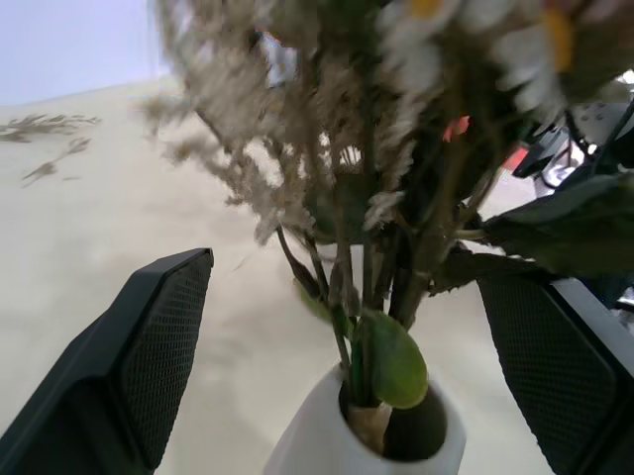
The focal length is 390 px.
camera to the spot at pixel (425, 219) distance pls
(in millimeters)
about 80 millimeters
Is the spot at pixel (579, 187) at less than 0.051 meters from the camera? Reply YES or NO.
NO
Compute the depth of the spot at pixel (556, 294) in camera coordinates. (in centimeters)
about 7.0 centimeters
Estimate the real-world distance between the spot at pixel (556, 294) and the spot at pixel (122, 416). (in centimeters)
about 7.7 centimeters
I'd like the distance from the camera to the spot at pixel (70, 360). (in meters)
about 0.060 meters
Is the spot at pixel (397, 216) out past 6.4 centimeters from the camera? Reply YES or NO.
YES
